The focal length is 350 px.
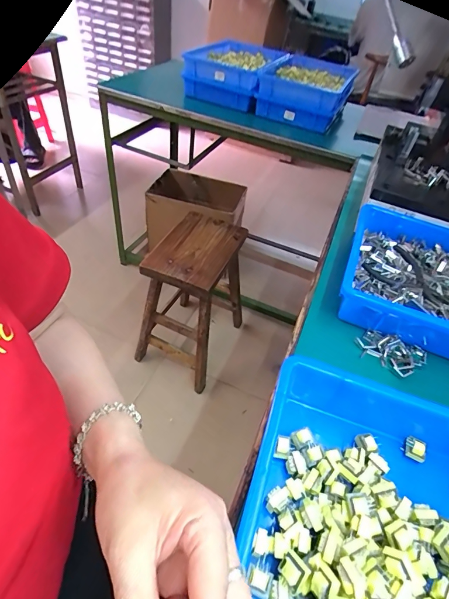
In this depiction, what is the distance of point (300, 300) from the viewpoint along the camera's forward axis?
1.544m

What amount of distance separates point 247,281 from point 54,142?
157.4cm

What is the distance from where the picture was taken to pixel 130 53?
221.2 cm

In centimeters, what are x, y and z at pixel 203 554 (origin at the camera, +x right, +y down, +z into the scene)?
(-1.1, 12.7, 17.4)

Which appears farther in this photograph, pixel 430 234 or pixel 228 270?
pixel 228 270

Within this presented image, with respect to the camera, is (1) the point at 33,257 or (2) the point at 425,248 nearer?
(1) the point at 33,257

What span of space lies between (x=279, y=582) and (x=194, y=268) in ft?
2.503

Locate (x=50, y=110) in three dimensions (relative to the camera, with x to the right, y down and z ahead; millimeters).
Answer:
(-1093, -1188, 2198)

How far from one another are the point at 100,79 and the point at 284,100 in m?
2.019

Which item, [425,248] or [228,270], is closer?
[425,248]

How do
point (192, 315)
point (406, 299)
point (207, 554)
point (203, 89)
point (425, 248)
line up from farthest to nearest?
point (192, 315), point (203, 89), point (425, 248), point (406, 299), point (207, 554)

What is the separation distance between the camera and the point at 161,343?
1.158m

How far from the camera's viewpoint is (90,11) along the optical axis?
2.148 metres

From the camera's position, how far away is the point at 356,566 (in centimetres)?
25.0

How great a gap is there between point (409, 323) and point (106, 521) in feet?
1.269

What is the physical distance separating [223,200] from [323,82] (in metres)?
0.589

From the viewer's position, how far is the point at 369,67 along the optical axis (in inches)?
83.84

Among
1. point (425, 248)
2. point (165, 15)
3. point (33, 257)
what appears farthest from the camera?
point (165, 15)

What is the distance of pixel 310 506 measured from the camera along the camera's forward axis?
11.40 inches

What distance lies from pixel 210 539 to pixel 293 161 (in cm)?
239.0

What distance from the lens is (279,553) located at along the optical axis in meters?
0.272

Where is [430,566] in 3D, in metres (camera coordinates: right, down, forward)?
(0.163, 0.211, 0.276)

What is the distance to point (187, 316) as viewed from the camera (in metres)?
1.449
